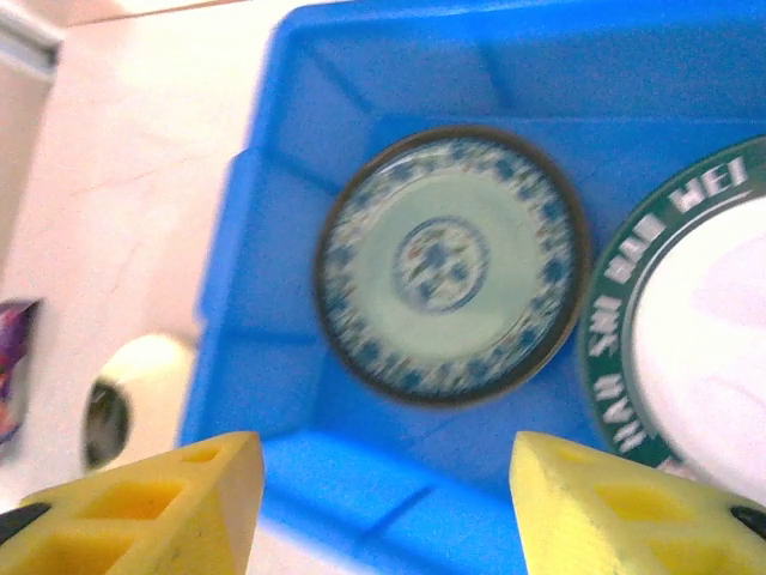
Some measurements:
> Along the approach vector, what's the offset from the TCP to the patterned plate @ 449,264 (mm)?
163
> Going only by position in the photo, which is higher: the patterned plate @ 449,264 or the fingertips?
the patterned plate @ 449,264
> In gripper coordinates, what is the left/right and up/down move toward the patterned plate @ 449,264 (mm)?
right by 34 and down by 30
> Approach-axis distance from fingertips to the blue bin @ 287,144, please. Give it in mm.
187
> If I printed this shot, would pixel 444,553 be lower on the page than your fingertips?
yes
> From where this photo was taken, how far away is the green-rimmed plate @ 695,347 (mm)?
203
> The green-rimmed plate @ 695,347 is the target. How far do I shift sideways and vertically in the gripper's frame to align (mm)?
right by 135 and down by 42
